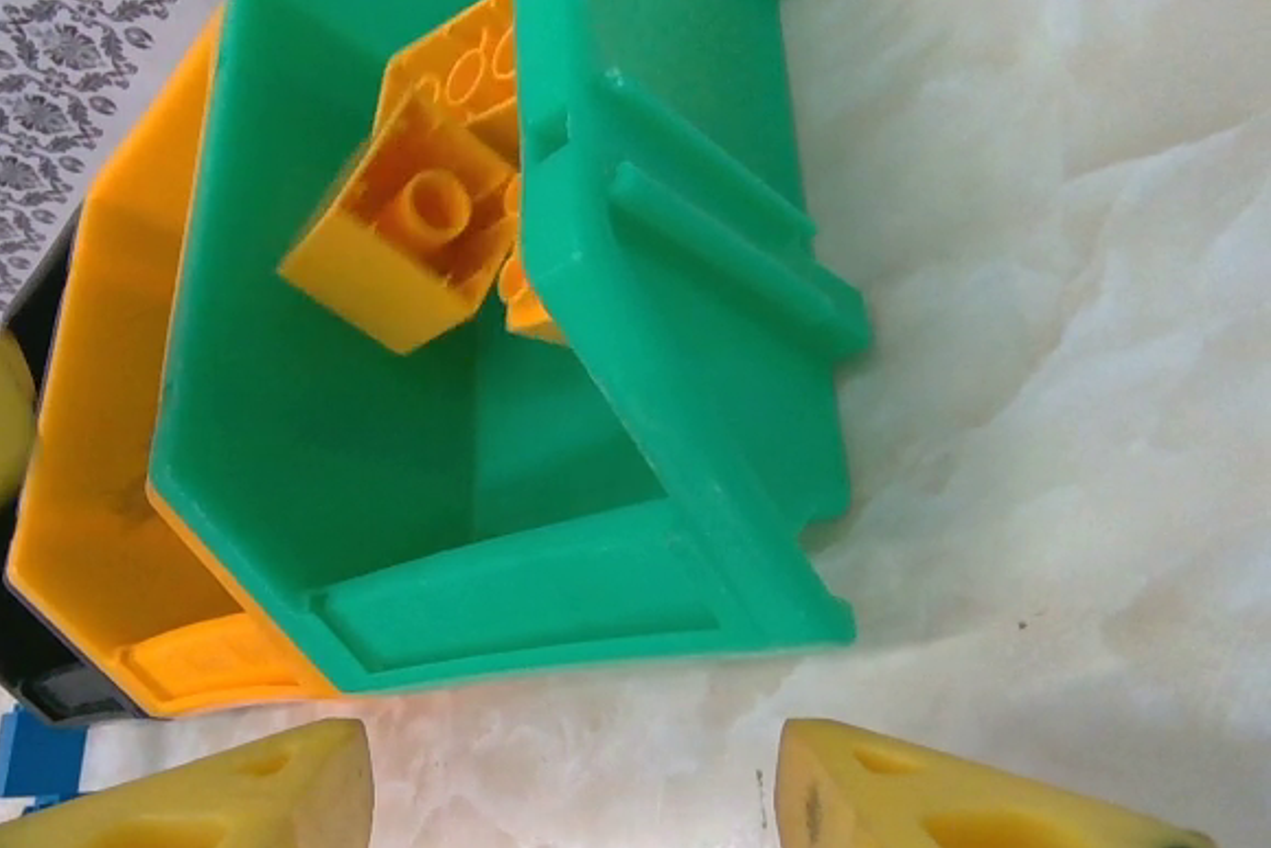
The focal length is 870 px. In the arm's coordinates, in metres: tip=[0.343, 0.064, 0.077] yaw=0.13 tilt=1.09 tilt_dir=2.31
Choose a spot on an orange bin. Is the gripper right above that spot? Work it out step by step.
Orange bin: at (99, 564)
Spot straight below the gripper: (885, 761)
Error right in the picture ≈ -0.219 m
Error up in the picture ≈ 0.058 m
Picture right, in the arm's axes = (cos(yaw), sin(yaw)) = (cos(0.13), sin(0.13)) = (0.992, 0.130)
Picture up, in the arm's axes = (-sin(yaw), cos(yaw)) = (-0.130, 0.992)
Move = error right * picture right + error up * picture up = -0.219 * (0.992, 0.130) + 0.058 * (-0.130, 0.992) = (-0.225, 0.029) m
Goal = tip + move = (0.343, 0.064) + (-0.225, 0.029) = (0.118, 0.093) m
Distance to move = sqrt((-0.225)^2 + 0.029^2) = 0.227 m
Lined up (within 0.02 m)? 0.227 >= 0.02, so no
